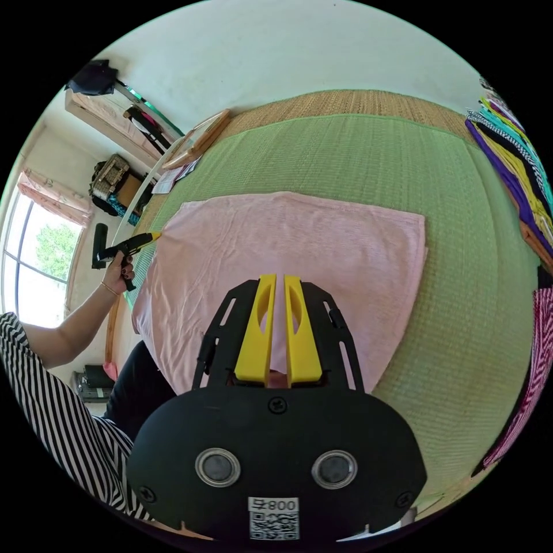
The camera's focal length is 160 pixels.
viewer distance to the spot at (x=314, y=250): 25.3 cm
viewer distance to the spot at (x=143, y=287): 46.3 cm
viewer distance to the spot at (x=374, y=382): 16.6 cm
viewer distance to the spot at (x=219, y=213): 39.5 cm
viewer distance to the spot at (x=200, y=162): 60.4 cm
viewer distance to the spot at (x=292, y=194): 31.0 cm
